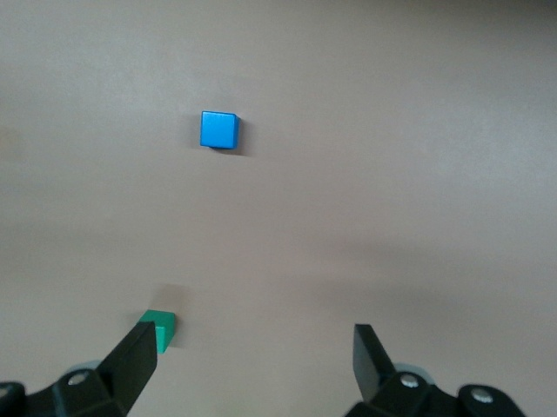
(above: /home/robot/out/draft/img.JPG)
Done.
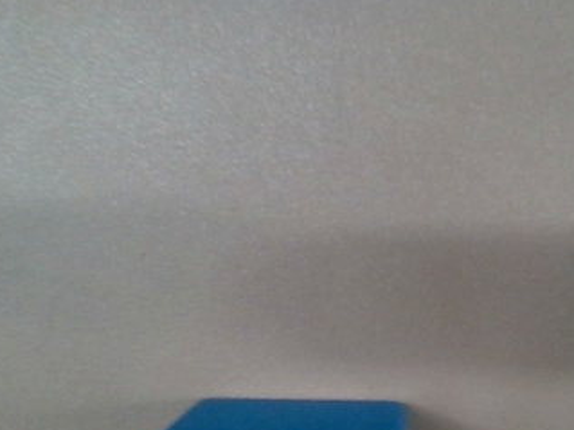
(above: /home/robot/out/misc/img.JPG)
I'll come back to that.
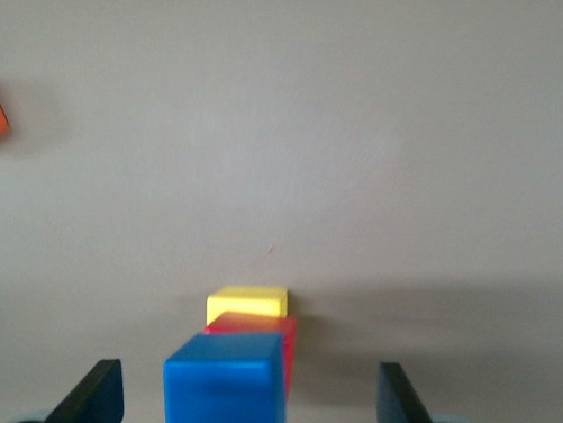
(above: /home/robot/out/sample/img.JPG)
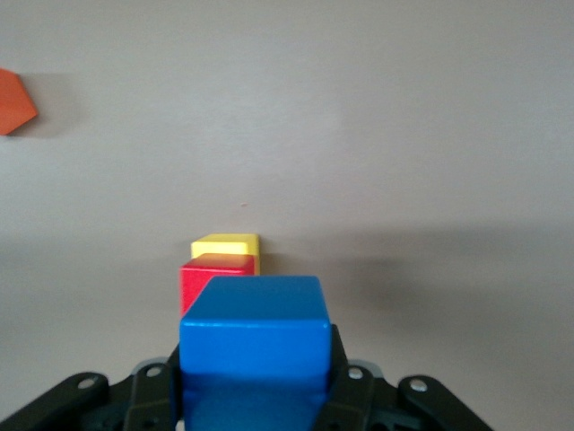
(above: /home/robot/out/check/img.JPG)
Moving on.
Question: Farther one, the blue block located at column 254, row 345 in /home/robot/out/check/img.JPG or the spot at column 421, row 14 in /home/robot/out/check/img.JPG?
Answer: spot at column 421, row 14 in /home/robot/out/check/img.JPG

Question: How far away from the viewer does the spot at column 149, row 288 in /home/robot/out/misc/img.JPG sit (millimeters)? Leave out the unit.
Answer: 163

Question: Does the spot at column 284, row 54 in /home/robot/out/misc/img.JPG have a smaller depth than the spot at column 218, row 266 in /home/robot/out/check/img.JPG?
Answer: Yes

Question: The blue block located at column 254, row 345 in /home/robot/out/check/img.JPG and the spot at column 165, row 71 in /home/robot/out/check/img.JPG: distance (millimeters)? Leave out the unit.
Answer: 316

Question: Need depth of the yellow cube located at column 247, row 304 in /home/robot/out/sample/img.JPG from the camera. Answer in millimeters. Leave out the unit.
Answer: 289

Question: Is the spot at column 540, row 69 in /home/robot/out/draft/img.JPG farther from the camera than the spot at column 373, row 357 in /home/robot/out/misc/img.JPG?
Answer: Yes

